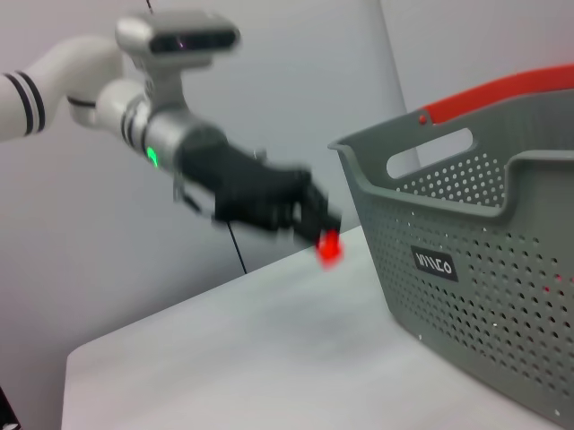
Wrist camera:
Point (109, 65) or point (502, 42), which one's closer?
Point (109, 65)
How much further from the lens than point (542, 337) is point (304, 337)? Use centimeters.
~26.4 centimeters
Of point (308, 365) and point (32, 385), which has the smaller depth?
Point (308, 365)
